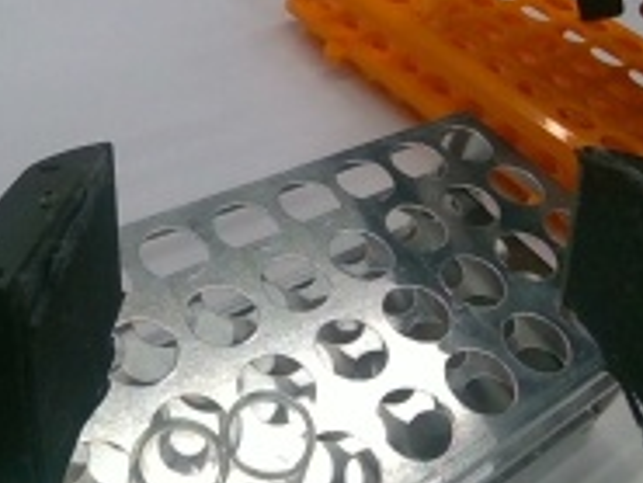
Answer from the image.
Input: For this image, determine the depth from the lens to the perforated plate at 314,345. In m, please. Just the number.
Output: 0.190
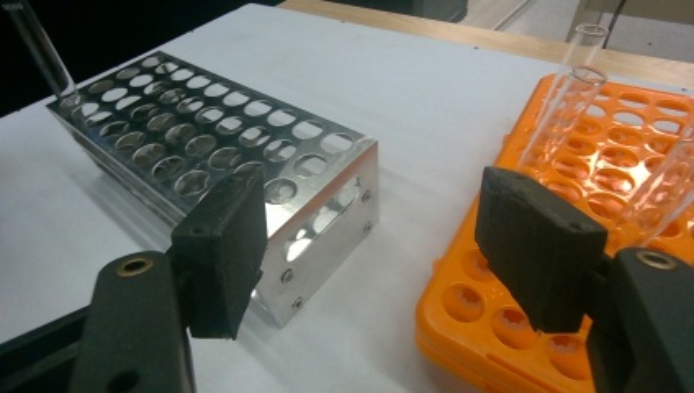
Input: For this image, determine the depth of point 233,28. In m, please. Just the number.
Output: 0.538
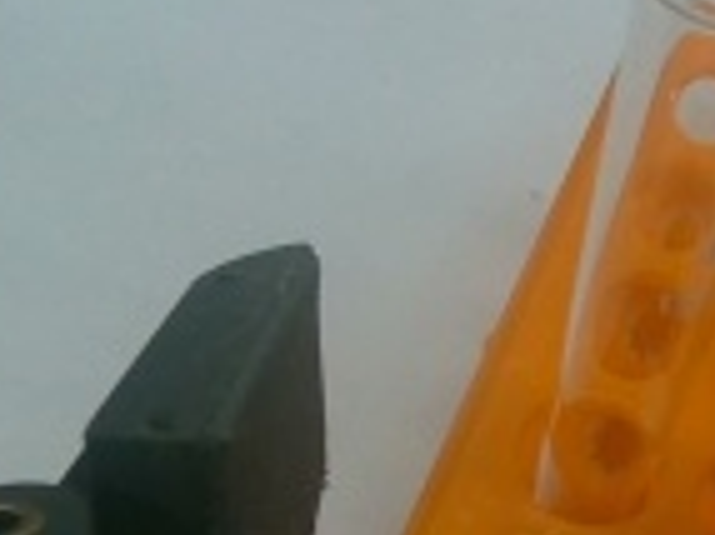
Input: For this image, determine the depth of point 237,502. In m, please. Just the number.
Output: 0.078
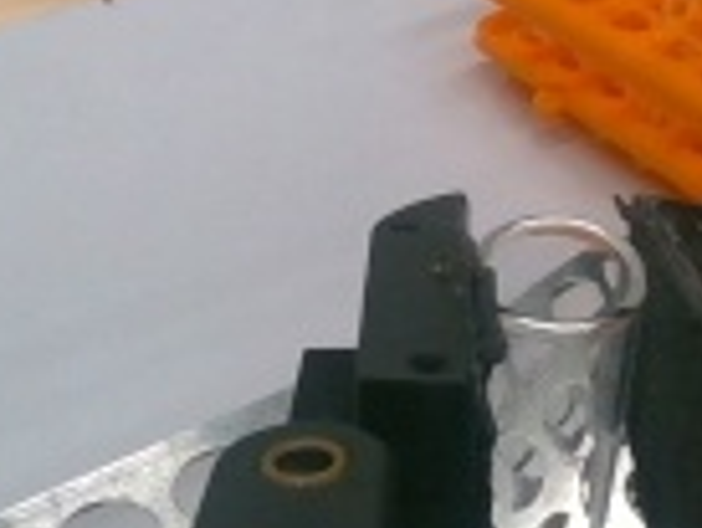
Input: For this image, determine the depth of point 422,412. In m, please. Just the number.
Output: 0.078
